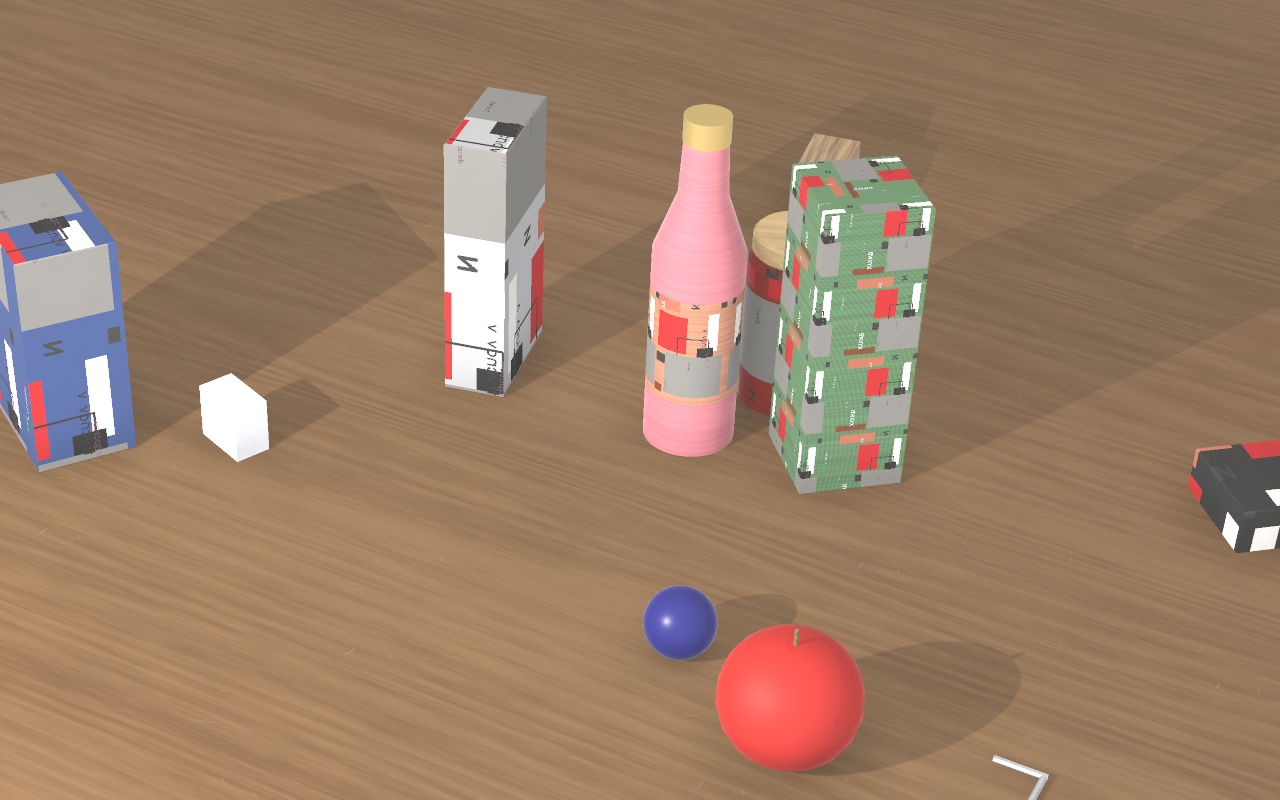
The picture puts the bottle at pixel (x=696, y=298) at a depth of one hundred forty-two centimetres.
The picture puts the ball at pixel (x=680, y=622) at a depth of one hundred twenty-nine centimetres.
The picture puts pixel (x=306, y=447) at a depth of one hundred forty-eight centimetres.
